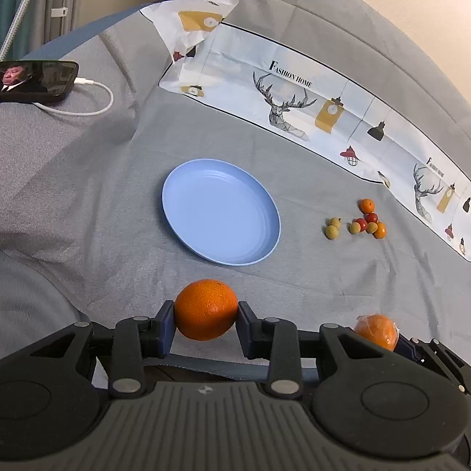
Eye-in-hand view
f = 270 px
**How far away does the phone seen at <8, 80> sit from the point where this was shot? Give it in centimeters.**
19.7 cm

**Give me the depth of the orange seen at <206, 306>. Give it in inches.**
5.1 in

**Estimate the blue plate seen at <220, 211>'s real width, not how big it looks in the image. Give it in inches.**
7.7 in

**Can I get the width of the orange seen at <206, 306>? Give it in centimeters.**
3.2 cm

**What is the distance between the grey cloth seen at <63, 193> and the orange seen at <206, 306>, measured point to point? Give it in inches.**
8.3 in

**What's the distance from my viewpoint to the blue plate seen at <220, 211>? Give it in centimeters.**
42.4 cm

